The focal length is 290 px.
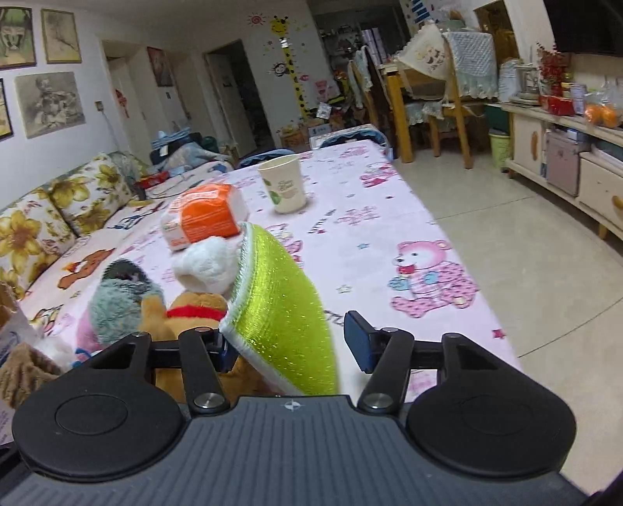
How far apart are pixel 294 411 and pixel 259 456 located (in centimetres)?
1.5

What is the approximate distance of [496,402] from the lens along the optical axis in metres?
0.048

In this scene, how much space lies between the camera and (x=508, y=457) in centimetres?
3.2

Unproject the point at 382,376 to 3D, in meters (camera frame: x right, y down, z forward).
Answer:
(0.022, 0.032, 0.068)

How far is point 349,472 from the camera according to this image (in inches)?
1.50

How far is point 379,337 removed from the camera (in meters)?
0.100

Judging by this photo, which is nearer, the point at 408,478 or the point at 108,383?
the point at 408,478

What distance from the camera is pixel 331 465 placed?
0.040 meters

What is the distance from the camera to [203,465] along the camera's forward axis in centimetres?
3.9

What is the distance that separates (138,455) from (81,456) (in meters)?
0.012

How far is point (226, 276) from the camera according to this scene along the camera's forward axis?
214 millimetres

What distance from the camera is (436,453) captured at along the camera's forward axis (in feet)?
0.128

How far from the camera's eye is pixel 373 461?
40 millimetres

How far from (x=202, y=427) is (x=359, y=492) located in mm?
32

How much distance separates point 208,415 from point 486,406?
0.061m

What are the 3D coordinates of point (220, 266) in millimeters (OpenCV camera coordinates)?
(-54, 10, 211)

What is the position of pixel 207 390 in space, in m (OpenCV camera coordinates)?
(-0.021, 0.033, 0.063)
